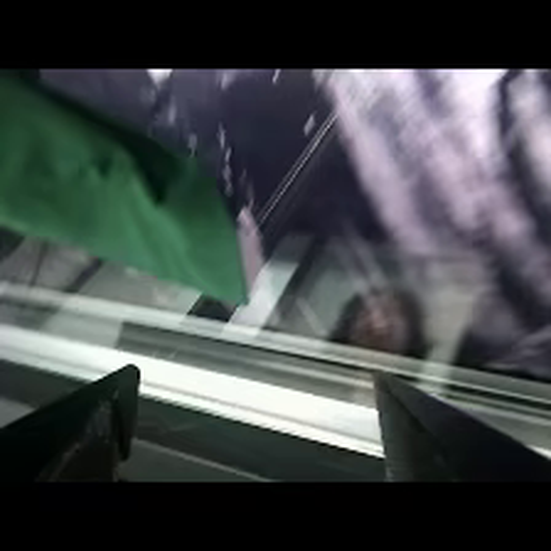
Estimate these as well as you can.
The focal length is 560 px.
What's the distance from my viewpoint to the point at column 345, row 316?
Roughly 0.294 metres.
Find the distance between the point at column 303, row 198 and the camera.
Roughly 0.259 metres.
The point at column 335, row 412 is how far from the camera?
Roughly 0.344 metres.
